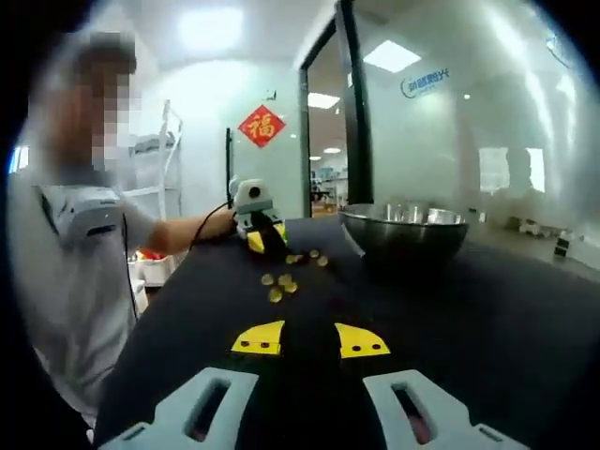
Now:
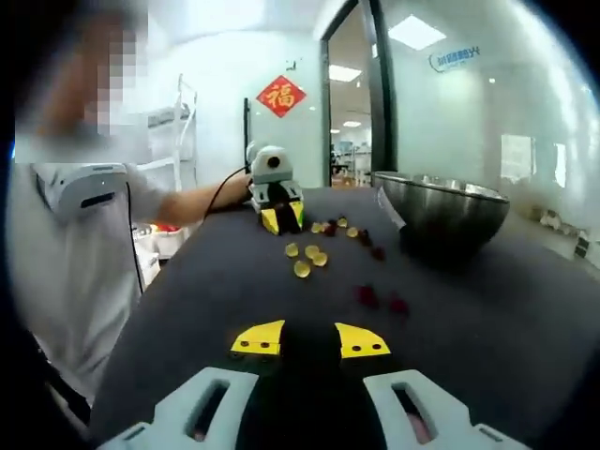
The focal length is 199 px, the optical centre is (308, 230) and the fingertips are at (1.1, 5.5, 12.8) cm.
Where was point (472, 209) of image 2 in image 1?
[428, 237]
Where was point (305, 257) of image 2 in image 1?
[279, 285]
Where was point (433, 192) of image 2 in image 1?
[390, 226]
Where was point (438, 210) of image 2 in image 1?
[396, 241]
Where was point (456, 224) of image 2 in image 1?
[414, 251]
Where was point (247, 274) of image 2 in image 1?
[233, 296]
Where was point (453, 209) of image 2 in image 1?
[410, 239]
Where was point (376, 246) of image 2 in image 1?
[344, 271]
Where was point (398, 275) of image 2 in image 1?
[367, 295]
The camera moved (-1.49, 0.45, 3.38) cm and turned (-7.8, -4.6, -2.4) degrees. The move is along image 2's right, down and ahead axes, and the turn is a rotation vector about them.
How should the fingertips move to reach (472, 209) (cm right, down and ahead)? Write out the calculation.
Match in image 1: (428, 237)
Lens distortion: too large to triangulate
Depth ≈ 14.0 cm
Right of the camera ≈ 15.4 cm
Down from the camera ≈ -2.0 cm
Offset = (right, down, depth) − fingertips = (15.4, -2.0, 14.0) − (1.1, 5.5, 12.8) = (14.3, -7.5, 1.2) cm
Would the fingertips close on that exact spot? no
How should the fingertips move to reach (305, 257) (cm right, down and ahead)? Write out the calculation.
Match in image 1: (279, 285)
Lens distortion: too large to triangulate
Depth ≈ 21.8 cm
Right of the camera ≈ -0.4 cm
Down from the camera ≈ 3.1 cm
Offset = (right, down, depth) − fingertips = (-0.4, 3.1, 21.8) − (1.1, 5.5, 12.8) = (-1.5, -2.4, 9.0) cm
Would the fingertips close on that exact spot? no
